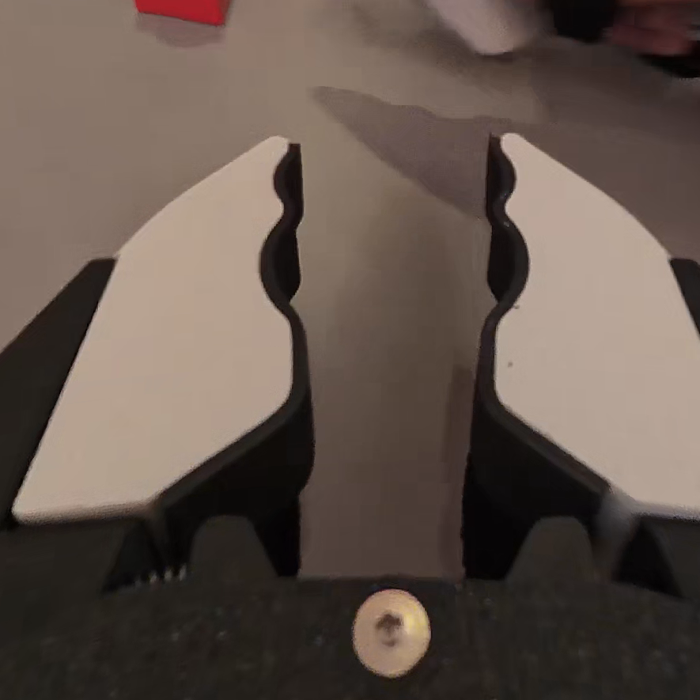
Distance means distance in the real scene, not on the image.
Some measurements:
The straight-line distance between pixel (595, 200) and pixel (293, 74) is 6.0 in.
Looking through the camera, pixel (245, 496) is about 3.0 in away.
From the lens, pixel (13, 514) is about 2.7 in away.
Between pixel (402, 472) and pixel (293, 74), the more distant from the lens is pixel (293, 74).
